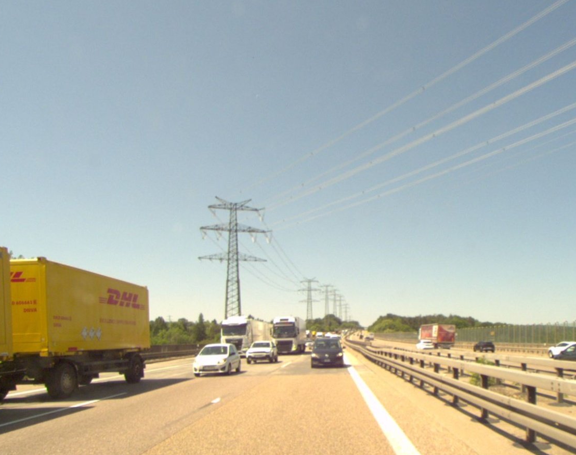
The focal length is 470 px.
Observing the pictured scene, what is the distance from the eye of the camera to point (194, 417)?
9927 mm

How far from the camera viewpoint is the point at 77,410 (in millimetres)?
11842

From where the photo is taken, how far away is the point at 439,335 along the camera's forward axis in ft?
186

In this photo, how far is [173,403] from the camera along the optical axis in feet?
40.1

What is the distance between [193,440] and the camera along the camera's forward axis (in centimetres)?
750

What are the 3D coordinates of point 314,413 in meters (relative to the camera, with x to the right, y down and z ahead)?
(0.57, 4.07, 9.79)

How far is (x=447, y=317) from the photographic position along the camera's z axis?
64755 mm

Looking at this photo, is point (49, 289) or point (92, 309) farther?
point (92, 309)

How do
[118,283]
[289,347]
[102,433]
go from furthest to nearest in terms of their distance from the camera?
[289,347] → [118,283] → [102,433]

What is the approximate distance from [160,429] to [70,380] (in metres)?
6.70

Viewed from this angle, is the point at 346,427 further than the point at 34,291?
No

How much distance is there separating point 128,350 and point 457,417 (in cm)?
1348

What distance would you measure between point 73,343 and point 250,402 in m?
5.94

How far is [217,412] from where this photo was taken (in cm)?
1058

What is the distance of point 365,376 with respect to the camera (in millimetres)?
18836

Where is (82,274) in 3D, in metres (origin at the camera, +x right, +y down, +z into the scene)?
(-6.44, 1.59, 15.51)

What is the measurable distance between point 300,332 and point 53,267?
3496 centimetres

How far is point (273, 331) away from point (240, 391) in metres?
42.4

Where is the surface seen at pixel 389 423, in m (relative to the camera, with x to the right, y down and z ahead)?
(1.93, 3.71, 8.36)

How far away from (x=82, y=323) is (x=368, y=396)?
362 inches

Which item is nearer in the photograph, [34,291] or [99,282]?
[34,291]

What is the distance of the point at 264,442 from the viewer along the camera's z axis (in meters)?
7.18

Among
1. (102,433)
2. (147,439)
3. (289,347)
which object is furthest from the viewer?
(289,347)
